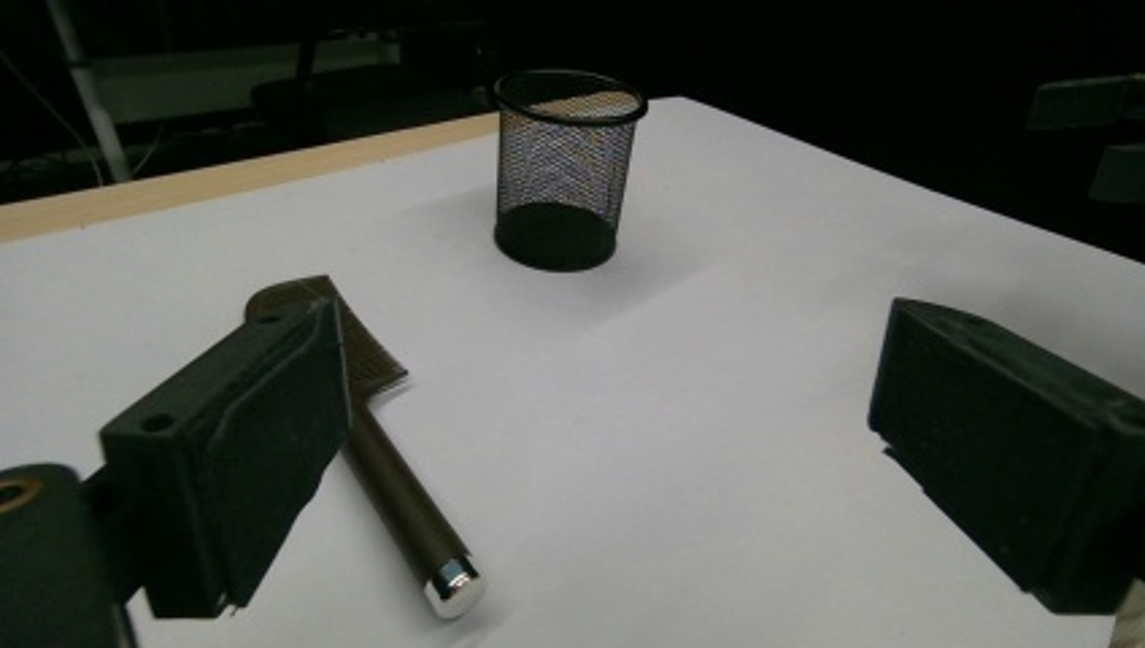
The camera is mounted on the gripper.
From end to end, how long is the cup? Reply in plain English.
Roughly 12.8 cm.
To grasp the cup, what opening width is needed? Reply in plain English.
That'd be about 7.8 cm.
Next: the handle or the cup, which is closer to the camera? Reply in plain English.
The handle is the nearer one.
